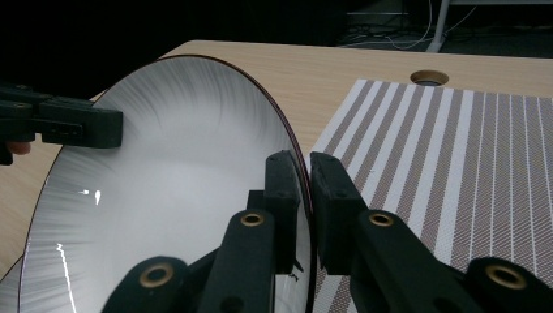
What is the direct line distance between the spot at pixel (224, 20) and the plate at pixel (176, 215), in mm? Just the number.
1620

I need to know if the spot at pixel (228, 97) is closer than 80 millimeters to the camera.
Nope.

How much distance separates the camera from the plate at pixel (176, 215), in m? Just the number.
0.155

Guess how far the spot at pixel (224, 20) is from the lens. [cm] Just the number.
155.3

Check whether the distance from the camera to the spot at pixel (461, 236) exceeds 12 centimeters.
Yep.

